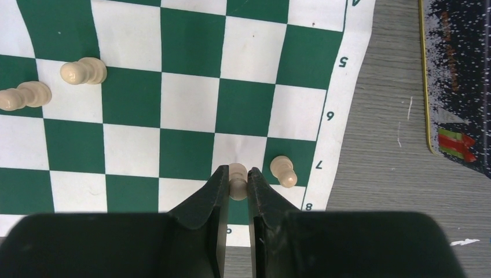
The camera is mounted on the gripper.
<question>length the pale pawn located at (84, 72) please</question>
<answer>0.025 m</answer>
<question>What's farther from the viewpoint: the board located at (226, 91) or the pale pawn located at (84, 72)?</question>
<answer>the board</answer>
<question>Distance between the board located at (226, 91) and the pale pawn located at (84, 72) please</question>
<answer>0.081 m</answer>
